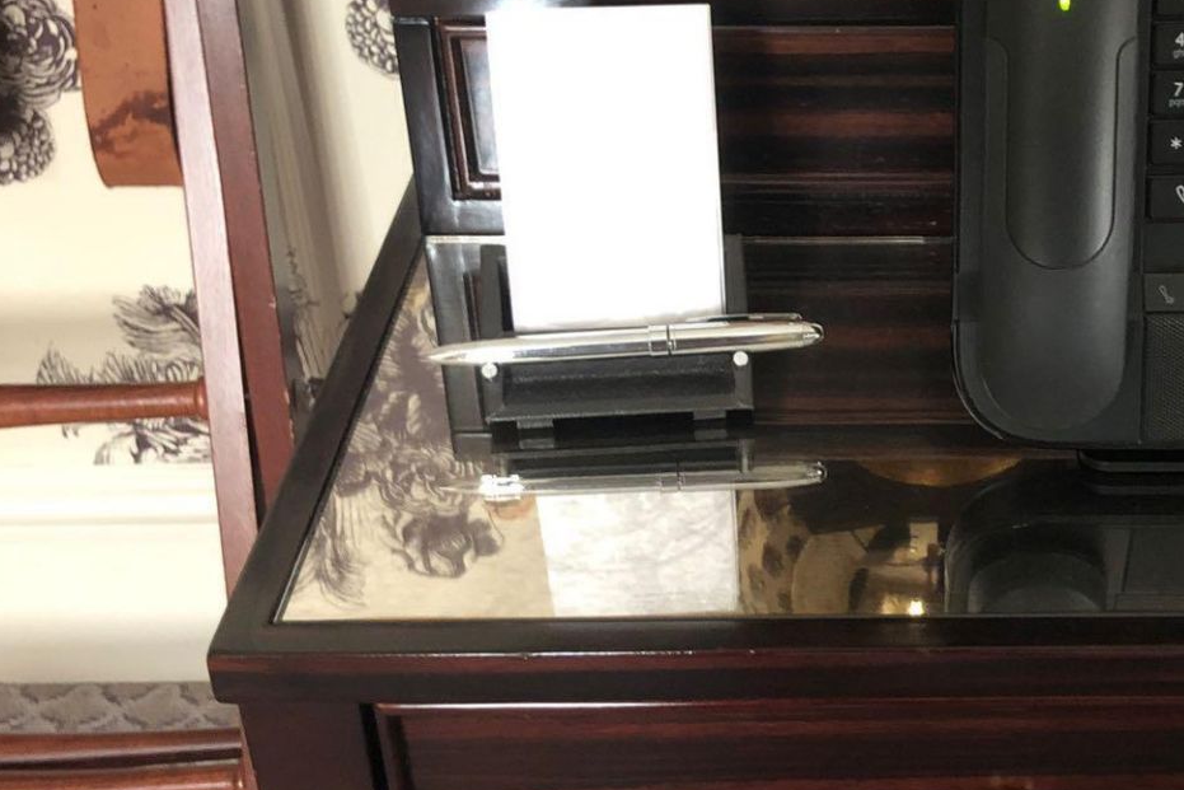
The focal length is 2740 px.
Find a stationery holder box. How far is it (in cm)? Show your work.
Pixel: (575, 383)
Edges: (438, 339), (753, 400)
Size in the image = sqrt((753 - 438)**2 + (400 - 339)**2) = 321 px
Physical size ~ 11.5 cm
Depth = focal length * physical size / size in the image = 2740 * 11.5 / 321 = 98.2 cm
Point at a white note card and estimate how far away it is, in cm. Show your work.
Pixel: (607, 163)
Edges: (592, 6), (621, 325)
Size in the image = sqrt((621 - 592)**2 + (325 - 6)**2) = 320 px
Physical size ~ 11.2 cm
Depth = focal length * physical size / size in the image = 2740 * 11.2 / 320 = 95.9 cm
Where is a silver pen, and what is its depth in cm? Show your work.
Pixel: (633, 341)
Edges: (429, 356), (824, 331)
Size in the image = sqrt((824 - 429)**2 + (356 - 331)**2) = 396 px
Physical size ~ 14.1 cm
Depth = focal length * physical size / size in the image = 2740 * 14.1 / 396 = 97.6 cm
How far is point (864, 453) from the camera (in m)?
0.97
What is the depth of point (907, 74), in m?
1.03
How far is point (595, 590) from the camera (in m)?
0.91
